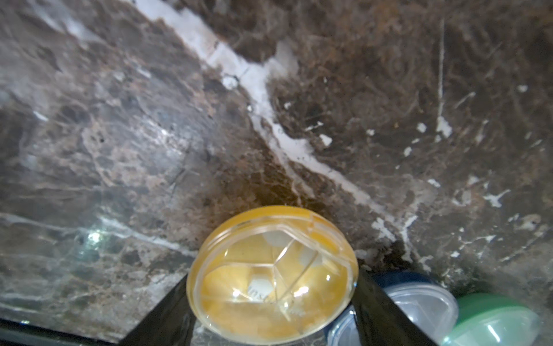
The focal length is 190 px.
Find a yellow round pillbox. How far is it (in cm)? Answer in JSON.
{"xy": [272, 275], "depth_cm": 9.6}
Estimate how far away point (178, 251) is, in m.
0.10
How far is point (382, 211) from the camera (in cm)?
9.8
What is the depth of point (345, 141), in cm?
8.2
